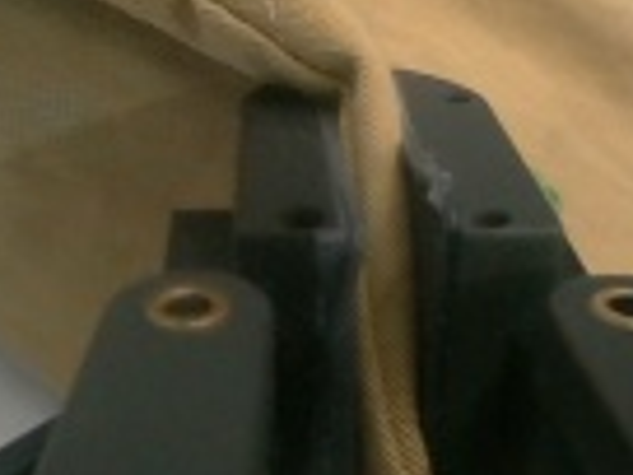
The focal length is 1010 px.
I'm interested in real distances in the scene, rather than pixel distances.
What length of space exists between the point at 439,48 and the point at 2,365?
0.13 meters

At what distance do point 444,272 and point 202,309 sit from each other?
22 millimetres

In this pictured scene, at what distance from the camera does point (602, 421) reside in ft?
0.23

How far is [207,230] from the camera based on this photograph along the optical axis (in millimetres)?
102

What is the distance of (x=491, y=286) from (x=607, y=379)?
0.062 ft

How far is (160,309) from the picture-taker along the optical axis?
3.21 inches

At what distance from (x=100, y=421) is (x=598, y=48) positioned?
22.4 centimetres

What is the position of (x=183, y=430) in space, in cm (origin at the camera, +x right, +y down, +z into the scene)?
(-0.9, 1.3, 6.7)

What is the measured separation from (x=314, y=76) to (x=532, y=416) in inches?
1.87

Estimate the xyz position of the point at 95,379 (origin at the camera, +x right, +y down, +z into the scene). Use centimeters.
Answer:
(-1.6, 1.0, 7.2)

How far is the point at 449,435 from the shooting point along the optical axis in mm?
94

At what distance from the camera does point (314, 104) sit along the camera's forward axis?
0.369ft

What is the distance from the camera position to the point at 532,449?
86 mm

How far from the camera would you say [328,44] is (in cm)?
11.2

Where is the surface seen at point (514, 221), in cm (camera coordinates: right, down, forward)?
(1.8, -0.1, 9.1)

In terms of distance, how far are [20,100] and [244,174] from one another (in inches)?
2.08

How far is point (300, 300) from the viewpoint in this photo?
9.0 centimetres

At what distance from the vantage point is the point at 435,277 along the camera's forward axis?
92 millimetres

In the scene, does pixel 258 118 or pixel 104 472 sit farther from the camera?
pixel 258 118
